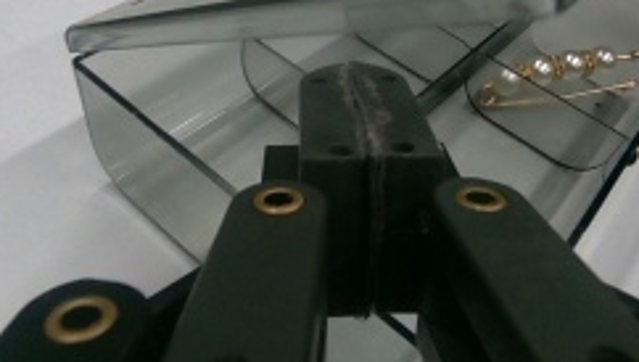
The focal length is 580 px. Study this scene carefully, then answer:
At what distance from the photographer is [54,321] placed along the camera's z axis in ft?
0.20

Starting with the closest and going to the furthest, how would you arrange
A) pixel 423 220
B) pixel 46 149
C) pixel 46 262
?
pixel 423 220
pixel 46 262
pixel 46 149

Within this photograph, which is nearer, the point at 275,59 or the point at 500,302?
the point at 500,302

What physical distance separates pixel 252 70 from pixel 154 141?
89 mm

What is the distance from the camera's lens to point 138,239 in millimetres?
167

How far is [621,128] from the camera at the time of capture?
0.23 meters

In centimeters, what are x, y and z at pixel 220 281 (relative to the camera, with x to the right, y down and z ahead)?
(-1.1, 1.1, 6.3)

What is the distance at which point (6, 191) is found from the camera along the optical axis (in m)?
0.17

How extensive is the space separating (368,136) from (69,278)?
0.11 meters

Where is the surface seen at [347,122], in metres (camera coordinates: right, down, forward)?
(0.005, -0.010, 0.094)

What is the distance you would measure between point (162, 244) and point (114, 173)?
26 millimetres

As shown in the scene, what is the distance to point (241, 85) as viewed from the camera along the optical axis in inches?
8.43

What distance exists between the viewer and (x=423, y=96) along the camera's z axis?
0.23 meters

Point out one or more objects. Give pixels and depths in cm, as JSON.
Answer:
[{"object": "gold pearl pin", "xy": [566, 75], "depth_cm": 24.6}]

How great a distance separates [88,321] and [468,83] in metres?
0.20

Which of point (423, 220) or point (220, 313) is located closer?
point (220, 313)

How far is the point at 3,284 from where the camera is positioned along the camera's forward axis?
153mm

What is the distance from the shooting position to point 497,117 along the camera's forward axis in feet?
0.73
